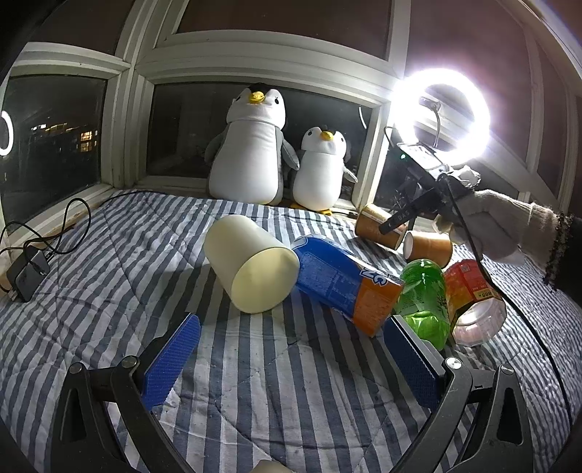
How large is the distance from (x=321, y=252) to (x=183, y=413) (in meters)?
0.187

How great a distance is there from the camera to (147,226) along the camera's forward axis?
309mm

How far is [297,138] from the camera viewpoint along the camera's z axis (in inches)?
21.29

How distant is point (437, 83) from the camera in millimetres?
314

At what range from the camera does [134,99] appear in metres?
0.387

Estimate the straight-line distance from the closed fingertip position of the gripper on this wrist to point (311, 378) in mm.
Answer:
74

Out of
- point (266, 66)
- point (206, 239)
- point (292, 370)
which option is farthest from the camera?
point (266, 66)

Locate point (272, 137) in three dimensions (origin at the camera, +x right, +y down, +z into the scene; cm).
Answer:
(-4.0, -23.1, 42.9)

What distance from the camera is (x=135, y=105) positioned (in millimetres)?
398

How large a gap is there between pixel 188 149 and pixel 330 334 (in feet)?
1.939

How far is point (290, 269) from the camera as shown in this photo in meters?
0.211

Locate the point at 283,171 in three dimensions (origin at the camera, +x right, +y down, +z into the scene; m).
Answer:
(-0.019, -0.177, 0.498)

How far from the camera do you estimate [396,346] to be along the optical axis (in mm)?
92

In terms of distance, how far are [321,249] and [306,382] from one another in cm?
12.7

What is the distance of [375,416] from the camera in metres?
0.128

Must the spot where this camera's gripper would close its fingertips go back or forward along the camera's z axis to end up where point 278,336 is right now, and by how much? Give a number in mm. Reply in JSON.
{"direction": "forward", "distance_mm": 60}

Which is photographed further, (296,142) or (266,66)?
(296,142)

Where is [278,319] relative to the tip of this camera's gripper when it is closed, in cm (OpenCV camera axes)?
(-1.3, 3.4, 7.9)

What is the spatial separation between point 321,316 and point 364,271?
0.214 feet

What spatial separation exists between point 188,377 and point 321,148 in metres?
0.479

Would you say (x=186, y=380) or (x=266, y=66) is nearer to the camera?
(x=186, y=380)

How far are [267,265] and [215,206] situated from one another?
0.275 metres

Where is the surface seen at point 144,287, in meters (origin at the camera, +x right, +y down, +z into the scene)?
(-0.157, 0.042, 0.200)

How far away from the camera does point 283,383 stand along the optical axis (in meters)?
0.148

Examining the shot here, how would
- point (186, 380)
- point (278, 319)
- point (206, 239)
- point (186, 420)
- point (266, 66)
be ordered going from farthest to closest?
point (266, 66) → point (206, 239) → point (278, 319) → point (186, 380) → point (186, 420)

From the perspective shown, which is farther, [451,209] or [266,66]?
[266,66]

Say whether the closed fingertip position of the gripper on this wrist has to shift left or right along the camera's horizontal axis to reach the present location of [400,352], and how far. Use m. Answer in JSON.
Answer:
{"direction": "right", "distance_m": 0.050}
